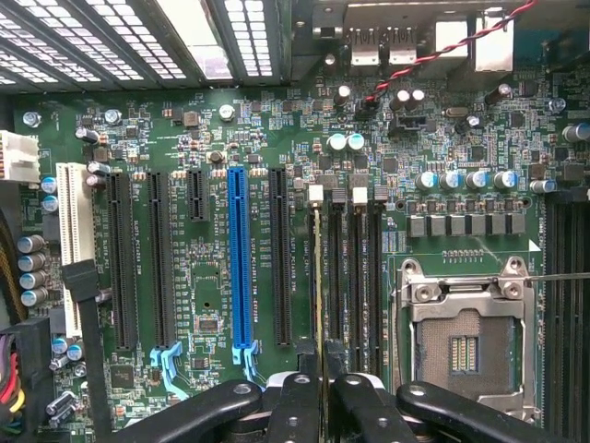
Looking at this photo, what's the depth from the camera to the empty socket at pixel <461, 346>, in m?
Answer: about 0.191 m
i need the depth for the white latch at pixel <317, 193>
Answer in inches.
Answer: about 6.7 in
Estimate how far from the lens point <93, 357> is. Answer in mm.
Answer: about 180 mm
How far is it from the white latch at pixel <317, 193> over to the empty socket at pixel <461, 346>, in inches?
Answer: about 4.4 in
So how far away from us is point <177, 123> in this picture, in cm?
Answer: about 18.6 cm
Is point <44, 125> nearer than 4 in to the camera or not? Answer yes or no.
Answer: no
